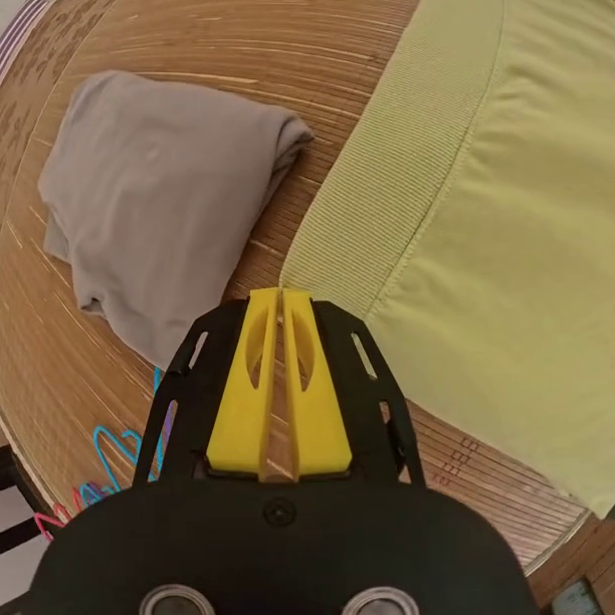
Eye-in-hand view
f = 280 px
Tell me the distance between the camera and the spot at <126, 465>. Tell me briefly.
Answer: It's about 26.3 centimeters away.
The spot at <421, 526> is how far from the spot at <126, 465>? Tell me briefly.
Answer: About 35.2 centimeters, straight-line.
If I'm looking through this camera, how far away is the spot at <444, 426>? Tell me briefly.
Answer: 18.2 centimeters or so.
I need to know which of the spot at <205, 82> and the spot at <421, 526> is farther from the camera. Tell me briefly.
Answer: The spot at <205, 82>, I'd say.
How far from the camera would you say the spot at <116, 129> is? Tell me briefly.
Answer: Somewhere near 20.8 centimeters.
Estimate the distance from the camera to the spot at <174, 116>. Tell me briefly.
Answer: The spot at <174, 116> sits about 18.8 centimeters away.
